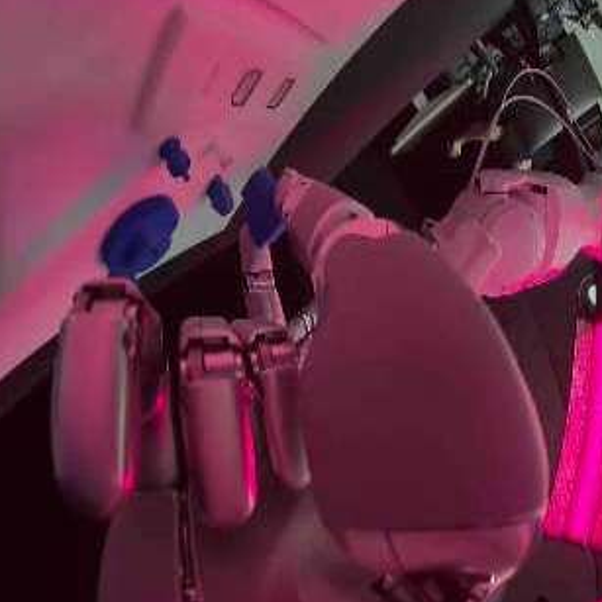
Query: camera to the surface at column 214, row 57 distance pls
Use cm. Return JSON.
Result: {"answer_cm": 9.7}
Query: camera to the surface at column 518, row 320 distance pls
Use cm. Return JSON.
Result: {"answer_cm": 186.1}
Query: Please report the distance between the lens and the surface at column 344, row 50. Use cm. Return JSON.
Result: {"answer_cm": 16.6}
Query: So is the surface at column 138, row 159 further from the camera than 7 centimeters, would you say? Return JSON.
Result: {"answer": true}
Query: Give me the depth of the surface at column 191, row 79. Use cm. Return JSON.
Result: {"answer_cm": 9.9}
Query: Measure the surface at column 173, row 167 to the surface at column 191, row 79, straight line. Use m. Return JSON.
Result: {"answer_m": 0.048}
